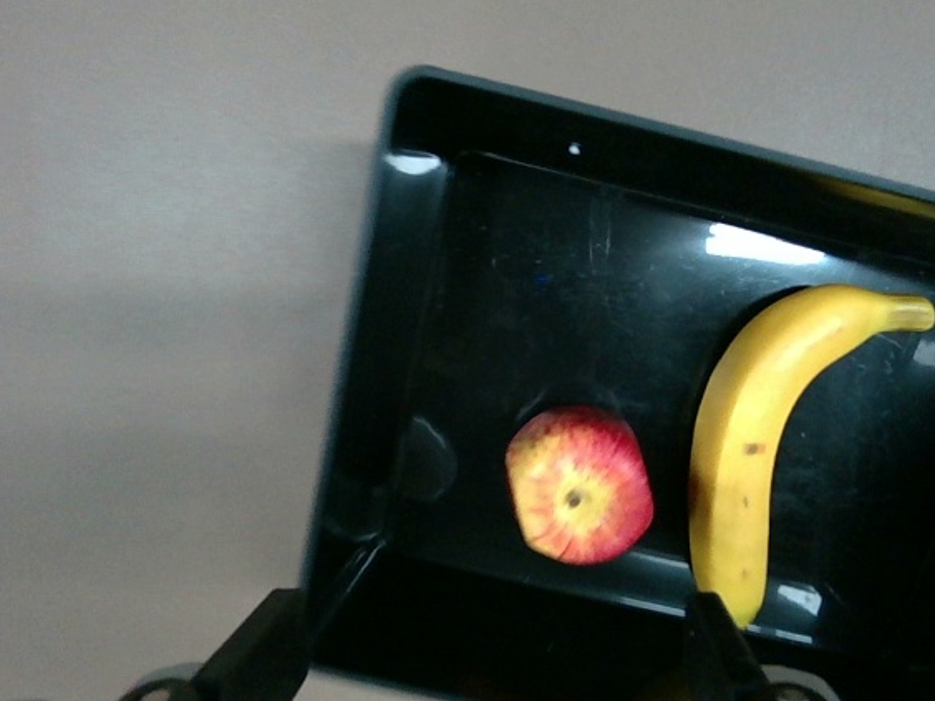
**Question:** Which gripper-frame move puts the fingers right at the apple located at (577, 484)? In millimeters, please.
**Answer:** Right by 28 millimeters, up by 8 millimeters, forward by 116 millimeters

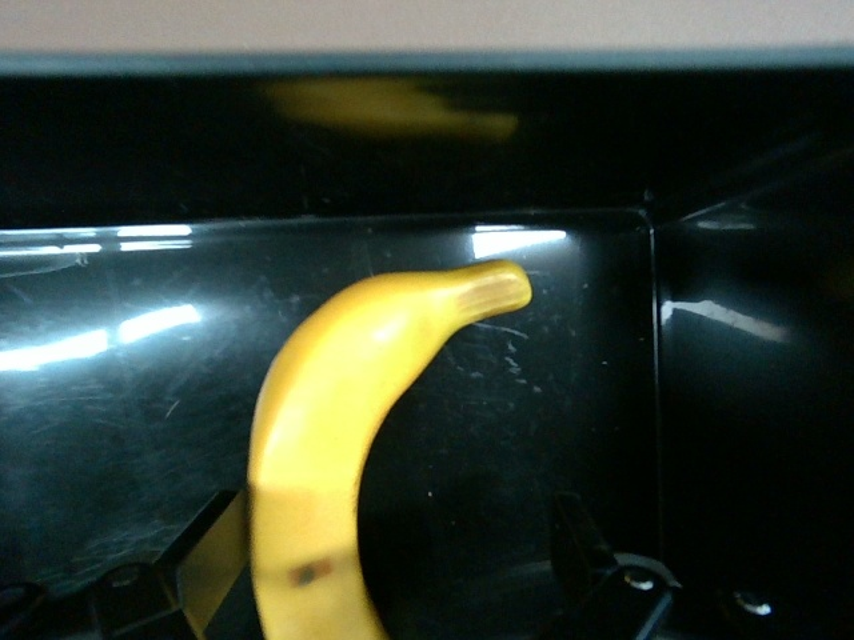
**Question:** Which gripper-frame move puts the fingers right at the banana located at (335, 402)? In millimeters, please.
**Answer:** Left by 16 millimeters, up by 43 millimeters, back by 17 millimeters

